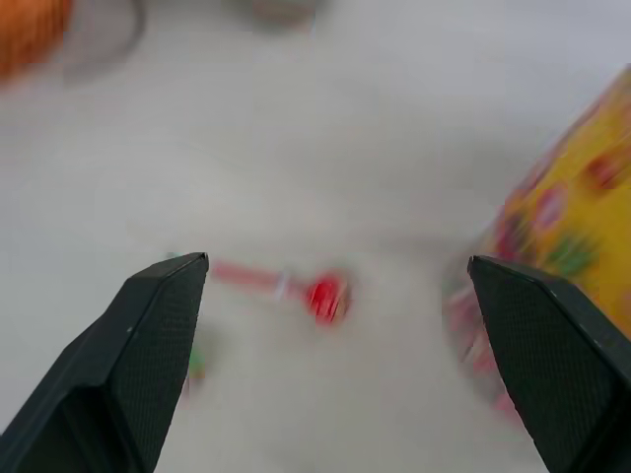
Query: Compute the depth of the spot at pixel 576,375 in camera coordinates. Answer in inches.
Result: Roughly 2.5 in
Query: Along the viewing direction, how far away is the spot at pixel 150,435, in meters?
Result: Roughly 0.067 m
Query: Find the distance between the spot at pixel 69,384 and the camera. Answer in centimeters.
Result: Roughly 5.5 cm
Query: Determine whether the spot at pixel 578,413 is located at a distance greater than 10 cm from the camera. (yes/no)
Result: No
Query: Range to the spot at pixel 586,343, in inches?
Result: Roughly 2.5 in
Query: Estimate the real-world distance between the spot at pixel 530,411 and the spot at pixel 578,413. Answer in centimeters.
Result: Roughly 1.3 cm
